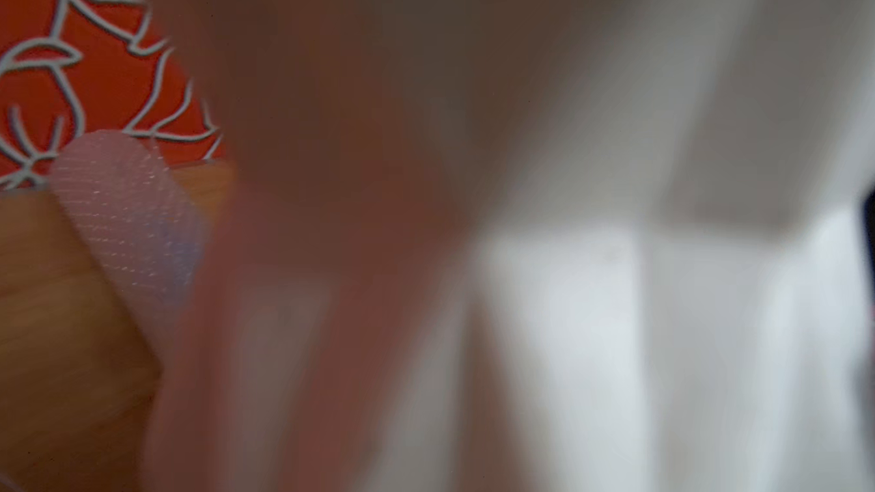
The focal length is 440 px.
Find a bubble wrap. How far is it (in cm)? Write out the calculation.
Location: (141, 225)
Edges: (98, 263), (192, 203)
Size in pixels = √((192 − 98)² + (263 − 203)²) = 112 px
Actual size ≈ 9.6 cm
Depth = focal length × actual size ÷ size in pixels = 440 × 9.6 ÷ 112 = 37.7 cm
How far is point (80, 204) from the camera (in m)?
0.380
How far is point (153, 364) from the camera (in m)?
0.321
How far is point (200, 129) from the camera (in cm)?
53.8
